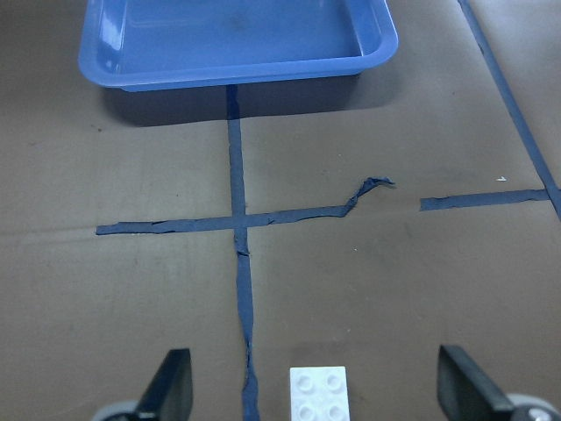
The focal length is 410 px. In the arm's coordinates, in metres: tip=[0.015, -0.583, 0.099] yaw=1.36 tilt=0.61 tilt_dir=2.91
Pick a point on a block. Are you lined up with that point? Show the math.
Block: pixel (320, 397)
Spot straight below the gripper: (304, 382)
Gap right in the picture ~ 0.009 m
Gap up in the picture ~ -0.008 m
Picture right, in the arm's axes = (cos(yaw), sin(yaw)) = (cos(1.36), sin(1.36)) = (0.209, 0.978)
Picture up, in the arm's axes = (-sin(yaw), cos(yaw)) = (-0.978, 0.209)
Move = gap right * picture right + gap up * picture up = 0.009 * (0.209, 0.978) + (-0.008) * (-0.978, 0.209) = (0.010, 0.007) m
New position = tip + move = (0.015, -0.583) + (0.010, 0.007) = (0.025, -0.576) m
Distance to move = sqrt(0.010**2 + 0.007**2) = 0.012 m
Lined up (within 0.02 m)? 0.012 < 0.02, so yes
